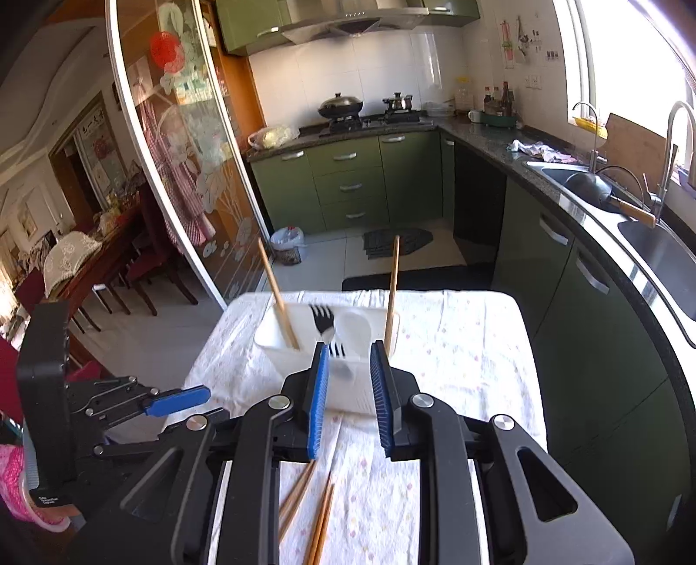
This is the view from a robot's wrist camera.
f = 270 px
Could you tell me how far apart point column 345, row 429 and point column 462, row 156 really are? Tell me briefly. ~133.5 centimetres
distance from camera to point column 173, row 181? Tell me briefly. It's roughly 93.9 centimetres from the lens.
Say whether point column 467, row 187 is located less than 300 centimetres from the camera that shot this. Yep
Between point column 462, row 156 and point column 297, row 160, which is further from where the shot was taken? Tell me briefly. Point column 297, row 160, I'd say.
Checking: how far is point column 345, row 429 from my camera right now? Tell me briefly. Somewhere near 32.1 centimetres.
farther from camera: point column 488, row 280 or point column 306, row 276? Tell me briefly. Point column 306, row 276 is the farther one.
Checking: how far is point column 297, row 160 from point column 173, row 181? Tell me briefly. Estimated: 87.9 centimetres.
